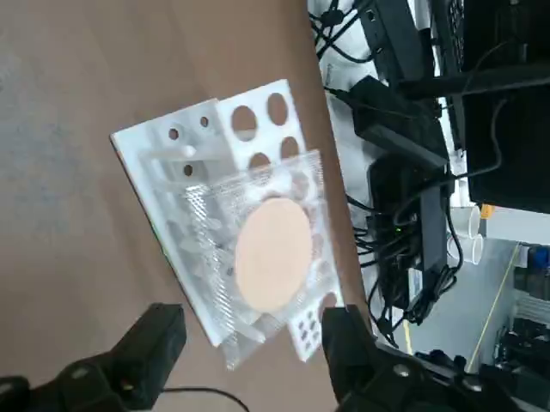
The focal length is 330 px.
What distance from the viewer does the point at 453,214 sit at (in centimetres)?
70.0

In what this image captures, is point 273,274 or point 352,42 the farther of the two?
point 352,42

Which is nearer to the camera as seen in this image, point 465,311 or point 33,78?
point 33,78

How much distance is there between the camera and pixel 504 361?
4.931 meters

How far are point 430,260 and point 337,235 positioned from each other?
0.644ft

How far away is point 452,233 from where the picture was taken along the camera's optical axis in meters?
0.616

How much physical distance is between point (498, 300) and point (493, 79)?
5.296m

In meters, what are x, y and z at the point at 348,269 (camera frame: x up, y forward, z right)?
(-0.091, 0.498, 0.106)

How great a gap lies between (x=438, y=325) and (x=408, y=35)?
3.097 meters

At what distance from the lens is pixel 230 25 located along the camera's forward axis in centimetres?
31.5

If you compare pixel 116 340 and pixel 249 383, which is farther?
pixel 249 383

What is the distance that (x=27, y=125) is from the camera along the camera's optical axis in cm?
21.2

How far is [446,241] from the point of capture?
2.031 feet

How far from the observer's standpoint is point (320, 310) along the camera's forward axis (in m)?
0.294

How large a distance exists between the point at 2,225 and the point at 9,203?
0.014m

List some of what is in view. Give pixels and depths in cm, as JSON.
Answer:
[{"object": "white test tube rack", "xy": [206, 154], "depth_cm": 23.3}]

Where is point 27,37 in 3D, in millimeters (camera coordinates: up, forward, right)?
(109, 208, -158)

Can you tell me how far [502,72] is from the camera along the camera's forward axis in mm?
454
